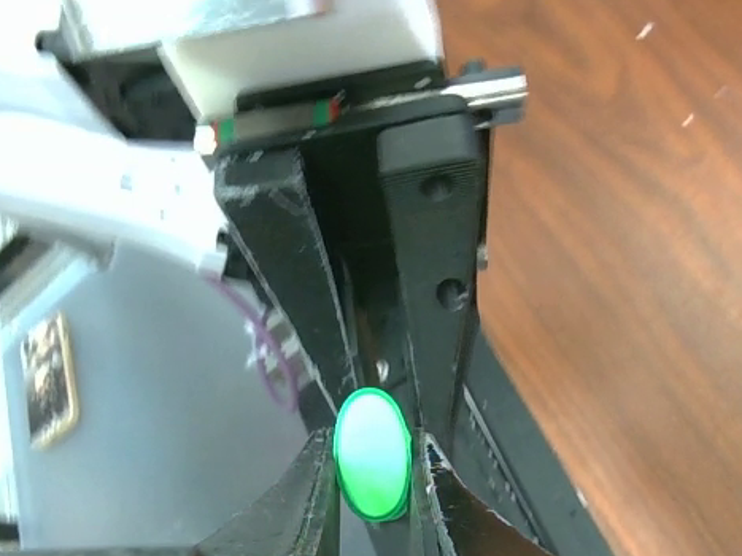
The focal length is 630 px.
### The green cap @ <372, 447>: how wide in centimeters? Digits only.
1.6

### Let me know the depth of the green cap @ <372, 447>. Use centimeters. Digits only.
12.8

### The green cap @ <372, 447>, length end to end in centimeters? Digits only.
2.7

